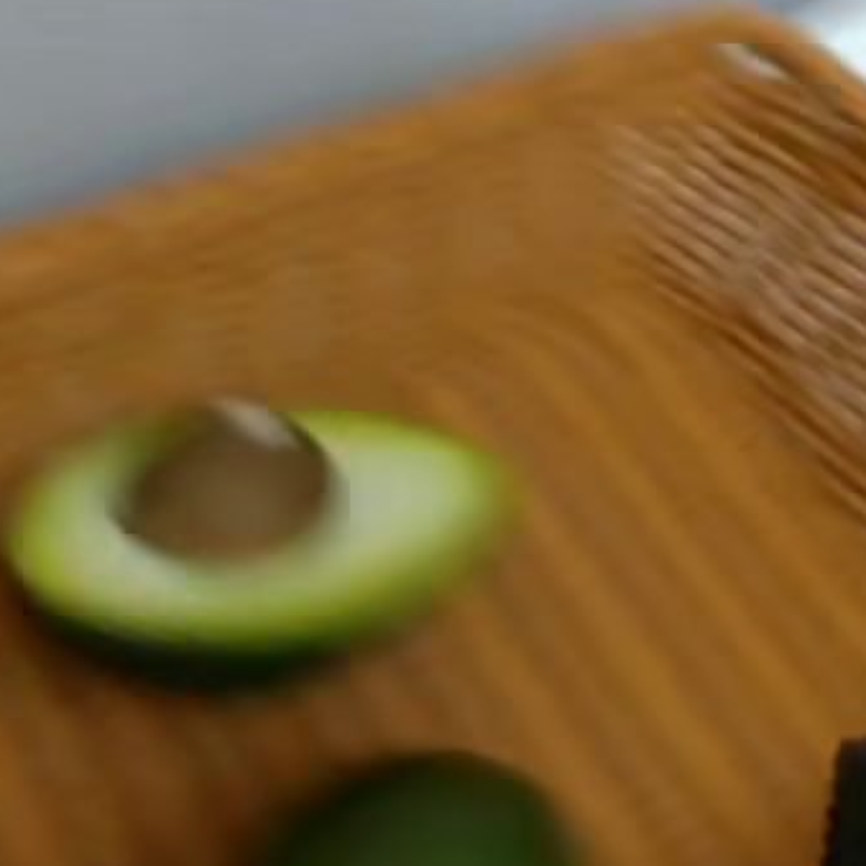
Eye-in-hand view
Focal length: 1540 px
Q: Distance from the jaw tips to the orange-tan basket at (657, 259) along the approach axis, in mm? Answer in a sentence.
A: The fingertips would come level with the orange-tan basket at (657, 259) after a forward move of 296 mm.
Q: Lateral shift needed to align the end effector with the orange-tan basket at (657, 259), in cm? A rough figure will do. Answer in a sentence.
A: The lateral offset of the orange-tan basket at (657, 259) from the gripper fingertips is 10 cm right.
